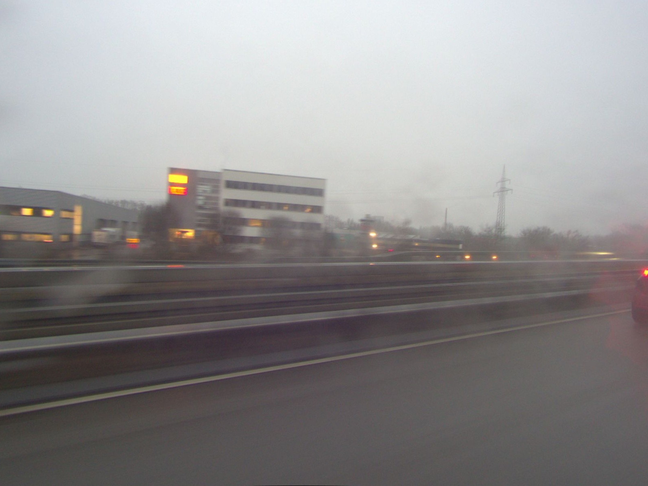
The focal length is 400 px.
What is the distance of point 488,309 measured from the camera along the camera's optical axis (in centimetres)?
860

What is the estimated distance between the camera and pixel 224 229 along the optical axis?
157ft

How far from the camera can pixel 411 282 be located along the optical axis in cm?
758

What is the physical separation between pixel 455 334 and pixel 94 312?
18.1 ft

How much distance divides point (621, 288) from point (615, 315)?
0.47 meters

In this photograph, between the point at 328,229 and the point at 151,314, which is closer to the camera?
the point at 151,314

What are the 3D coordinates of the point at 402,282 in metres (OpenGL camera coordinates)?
(1.48, -0.72, -7.67)

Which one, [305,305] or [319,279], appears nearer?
[305,305]

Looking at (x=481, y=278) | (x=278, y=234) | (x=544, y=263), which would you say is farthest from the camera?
(x=278, y=234)

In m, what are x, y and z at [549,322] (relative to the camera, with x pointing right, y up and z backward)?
(4.55, -1.54, -8.31)

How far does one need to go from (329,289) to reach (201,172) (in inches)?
3001

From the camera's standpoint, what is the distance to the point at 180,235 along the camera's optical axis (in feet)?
91.5

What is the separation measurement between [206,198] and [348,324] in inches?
2974

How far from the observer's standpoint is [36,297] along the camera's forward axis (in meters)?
4.92

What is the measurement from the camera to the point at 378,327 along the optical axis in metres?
6.84

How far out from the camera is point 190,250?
27719 millimetres

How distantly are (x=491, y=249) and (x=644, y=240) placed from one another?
1519cm

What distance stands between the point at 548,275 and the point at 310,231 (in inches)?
985

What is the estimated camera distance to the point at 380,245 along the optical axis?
40860mm

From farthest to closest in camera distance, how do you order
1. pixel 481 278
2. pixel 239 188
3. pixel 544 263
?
pixel 239 188
pixel 544 263
pixel 481 278

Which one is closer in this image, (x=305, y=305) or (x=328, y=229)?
(x=305, y=305)

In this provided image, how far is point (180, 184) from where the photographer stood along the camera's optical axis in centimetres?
7616

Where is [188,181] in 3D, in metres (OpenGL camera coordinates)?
(-26.55, 11.60, -76.70)
